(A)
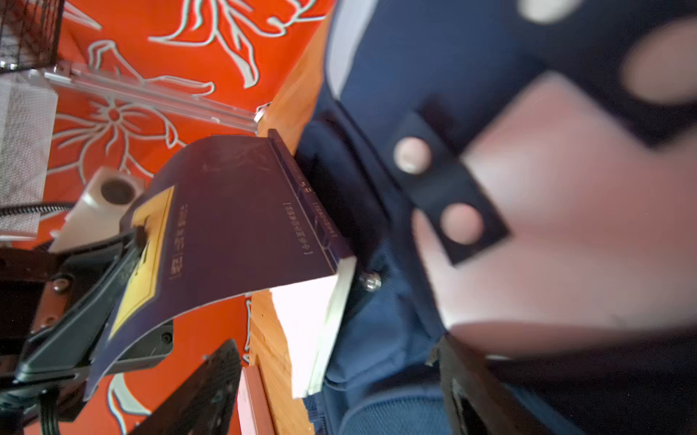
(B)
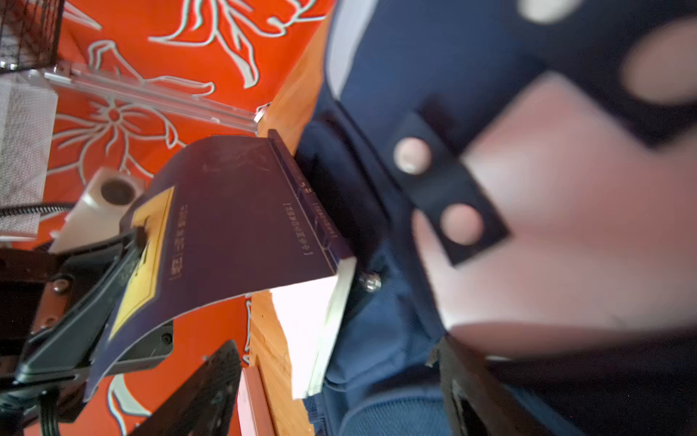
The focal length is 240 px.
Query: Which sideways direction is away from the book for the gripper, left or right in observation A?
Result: right
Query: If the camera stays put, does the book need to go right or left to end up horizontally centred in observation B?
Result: right
